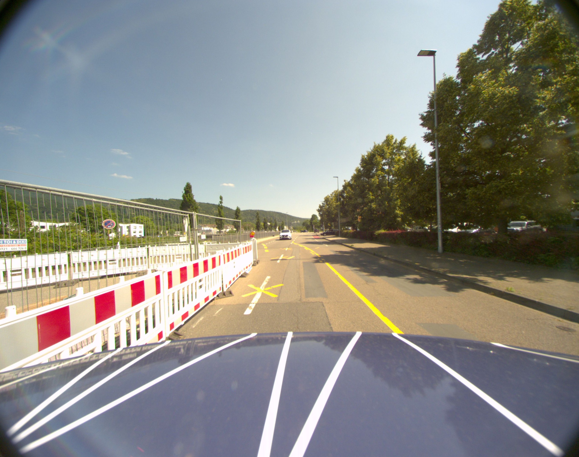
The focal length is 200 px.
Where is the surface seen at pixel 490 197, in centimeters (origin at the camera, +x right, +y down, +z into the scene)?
(717, -121, 729)

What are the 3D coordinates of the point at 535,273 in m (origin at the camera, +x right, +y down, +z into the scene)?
(7.46, 1.29, 6.19)

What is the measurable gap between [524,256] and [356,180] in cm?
1779

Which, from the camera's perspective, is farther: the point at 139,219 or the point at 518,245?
the point at 518,245

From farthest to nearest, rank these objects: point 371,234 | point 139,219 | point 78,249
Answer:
point 371,234 > point 78,249 > point 139,219

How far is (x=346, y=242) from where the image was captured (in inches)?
824

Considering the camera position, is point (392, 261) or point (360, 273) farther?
point (392, 261)

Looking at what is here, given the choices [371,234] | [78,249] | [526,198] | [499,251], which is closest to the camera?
[526,198]

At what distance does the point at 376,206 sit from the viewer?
65.8ft

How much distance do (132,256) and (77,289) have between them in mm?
1788

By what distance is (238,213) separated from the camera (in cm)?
3245

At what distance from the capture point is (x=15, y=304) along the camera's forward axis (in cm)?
538

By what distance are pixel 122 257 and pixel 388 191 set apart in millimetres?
21224

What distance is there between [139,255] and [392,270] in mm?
10091

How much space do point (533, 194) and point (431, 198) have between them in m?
4.04

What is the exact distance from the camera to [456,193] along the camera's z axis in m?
9.86

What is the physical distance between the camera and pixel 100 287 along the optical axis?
686cm

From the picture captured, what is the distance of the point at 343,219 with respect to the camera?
3409cm

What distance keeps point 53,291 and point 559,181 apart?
1687 centimetres

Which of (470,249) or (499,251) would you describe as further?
(470,249)

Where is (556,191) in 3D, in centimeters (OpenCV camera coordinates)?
(966, -142, 740)

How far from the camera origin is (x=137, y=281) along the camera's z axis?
295 inches

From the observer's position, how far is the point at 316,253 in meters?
13.9
